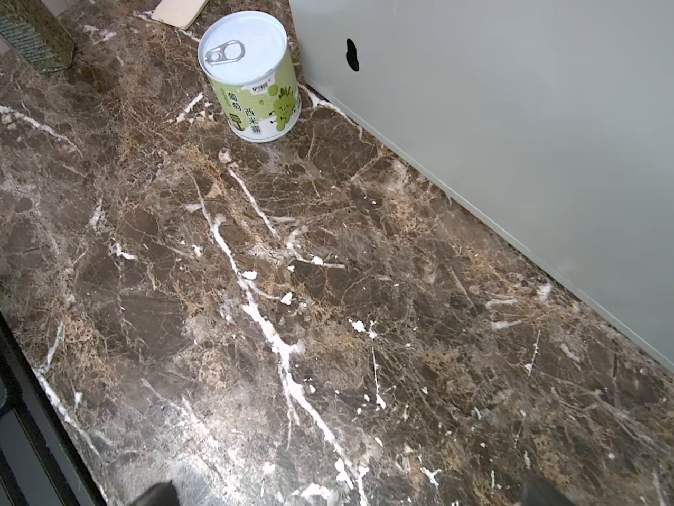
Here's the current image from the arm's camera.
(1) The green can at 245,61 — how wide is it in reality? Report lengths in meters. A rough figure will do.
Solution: I'd estimate 0.07 meters.
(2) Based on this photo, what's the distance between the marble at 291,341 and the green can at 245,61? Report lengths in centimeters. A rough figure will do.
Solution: It's about 22 centimeters.
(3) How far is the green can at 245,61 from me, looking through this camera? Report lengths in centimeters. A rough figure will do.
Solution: Around 29 centimeters.
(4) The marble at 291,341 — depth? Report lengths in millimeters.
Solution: 282 millimeters, roughly.
